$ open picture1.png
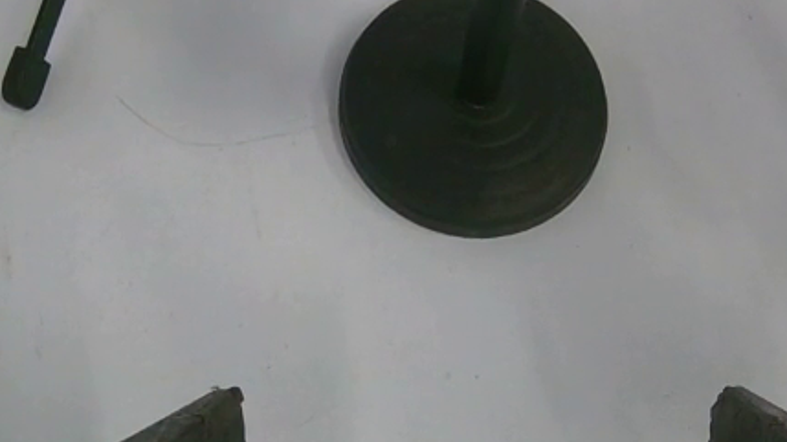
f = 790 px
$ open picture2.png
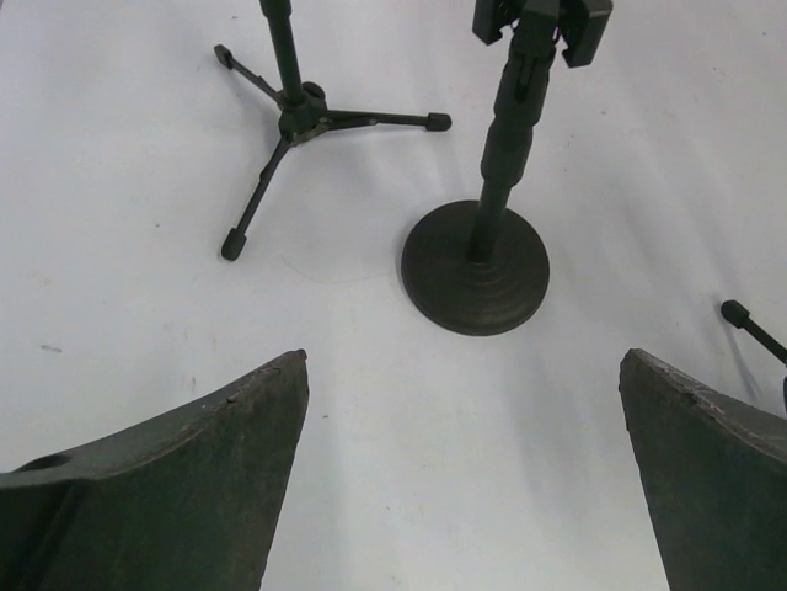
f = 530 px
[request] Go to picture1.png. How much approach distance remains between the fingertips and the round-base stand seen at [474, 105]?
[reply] ~181 mm
